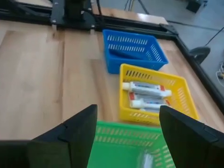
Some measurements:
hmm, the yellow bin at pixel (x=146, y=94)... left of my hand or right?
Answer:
Right
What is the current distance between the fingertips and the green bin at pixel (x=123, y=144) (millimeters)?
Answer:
180 millimeters
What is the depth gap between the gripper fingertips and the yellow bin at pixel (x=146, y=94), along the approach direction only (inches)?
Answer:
8.4 inches
